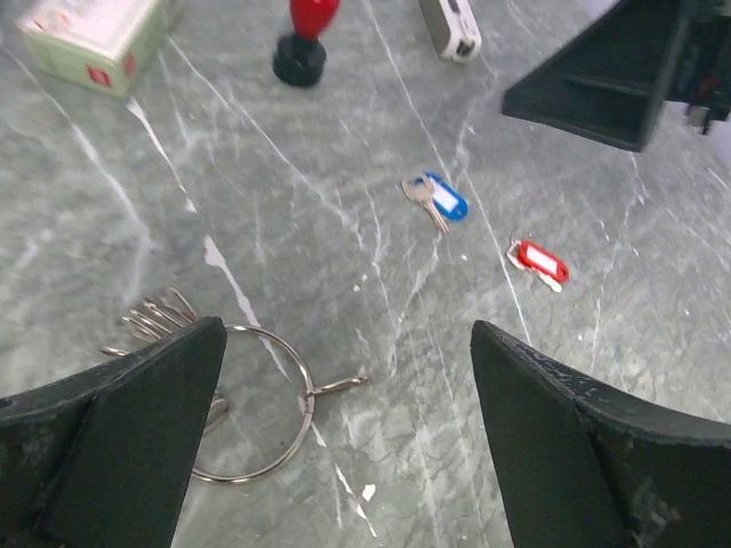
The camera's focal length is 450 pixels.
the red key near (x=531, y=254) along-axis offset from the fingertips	16.3 centimeters
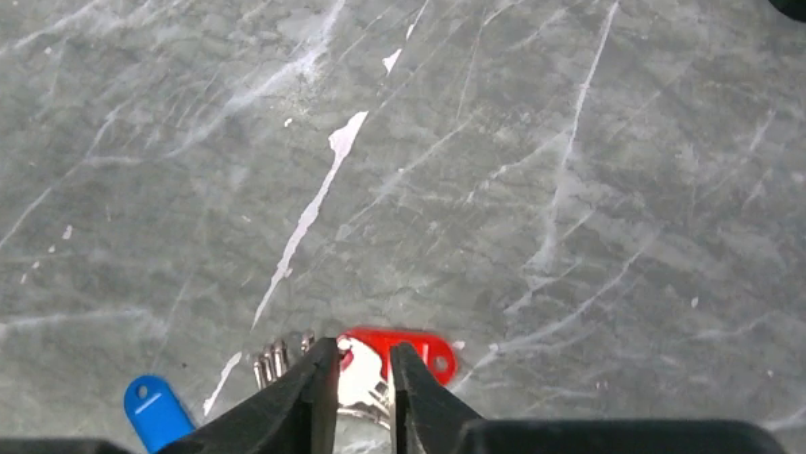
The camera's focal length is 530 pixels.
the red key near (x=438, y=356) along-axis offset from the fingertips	2.8 centimeters
